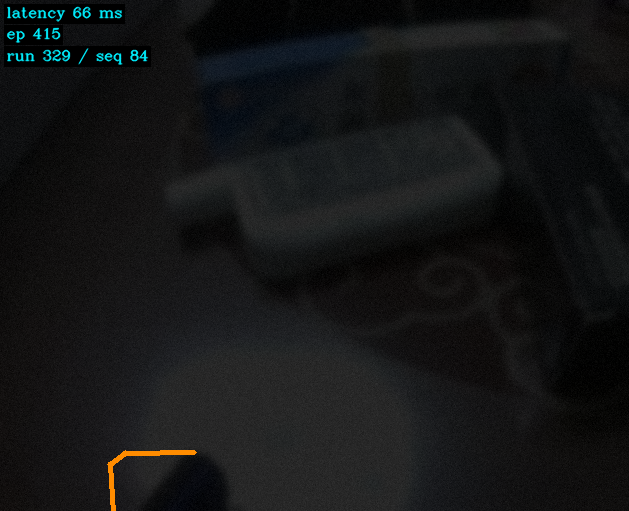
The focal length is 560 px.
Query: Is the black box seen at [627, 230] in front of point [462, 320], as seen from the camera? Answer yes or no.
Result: yes
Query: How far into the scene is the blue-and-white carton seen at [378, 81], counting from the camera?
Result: roughly 0.190m
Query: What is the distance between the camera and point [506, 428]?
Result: roughly 0.130m
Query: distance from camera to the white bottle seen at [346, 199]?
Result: roughly 0.174m
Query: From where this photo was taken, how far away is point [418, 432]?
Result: roughly 0.133m
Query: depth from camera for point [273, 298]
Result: roughly 0.169m
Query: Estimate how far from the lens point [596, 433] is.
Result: roughly 0.125m
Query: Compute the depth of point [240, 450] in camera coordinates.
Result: roughly 0.136m
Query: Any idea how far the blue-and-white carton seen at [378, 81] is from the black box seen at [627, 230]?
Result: roughly 0.103m
